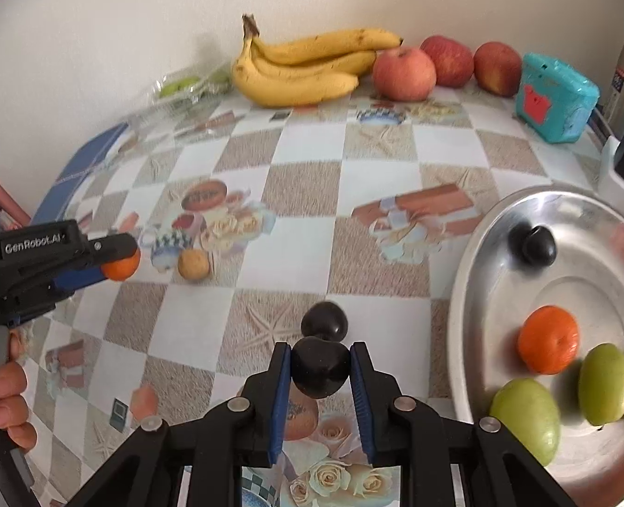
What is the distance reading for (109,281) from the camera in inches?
9.27

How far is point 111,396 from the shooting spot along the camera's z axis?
0.553 ft

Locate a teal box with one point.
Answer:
(555, 97)

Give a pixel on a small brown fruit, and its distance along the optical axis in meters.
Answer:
[194, 264], 0.196 meters

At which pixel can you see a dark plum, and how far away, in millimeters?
(319, 371), 105 millimeters

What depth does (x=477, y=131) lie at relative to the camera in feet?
0.773

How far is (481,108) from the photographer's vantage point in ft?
0.852

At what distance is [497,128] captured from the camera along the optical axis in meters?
0.236

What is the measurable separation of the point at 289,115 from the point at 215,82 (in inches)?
5.89

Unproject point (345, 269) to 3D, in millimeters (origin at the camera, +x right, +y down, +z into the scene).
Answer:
(22, 11, 187)

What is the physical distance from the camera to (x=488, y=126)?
0.239 metres

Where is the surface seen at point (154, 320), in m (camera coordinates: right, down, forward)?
(-0.127, 0.051, 0.199)

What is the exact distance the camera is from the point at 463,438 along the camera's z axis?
2.38 inches

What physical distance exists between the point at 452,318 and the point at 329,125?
227mm

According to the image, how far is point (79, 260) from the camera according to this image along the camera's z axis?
0.136 m

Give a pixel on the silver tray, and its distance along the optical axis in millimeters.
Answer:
(495, 255), 155 millimeters

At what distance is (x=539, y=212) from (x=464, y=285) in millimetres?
98

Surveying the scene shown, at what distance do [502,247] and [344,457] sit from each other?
0.534 feet

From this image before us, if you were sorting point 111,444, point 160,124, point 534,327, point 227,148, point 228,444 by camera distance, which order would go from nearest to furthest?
point 228,444 → point 534,327 → point 111,444 → point 227,148 → point 160,124

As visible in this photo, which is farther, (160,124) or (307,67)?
(160,124)

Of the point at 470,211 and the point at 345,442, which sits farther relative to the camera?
the point at 470,211
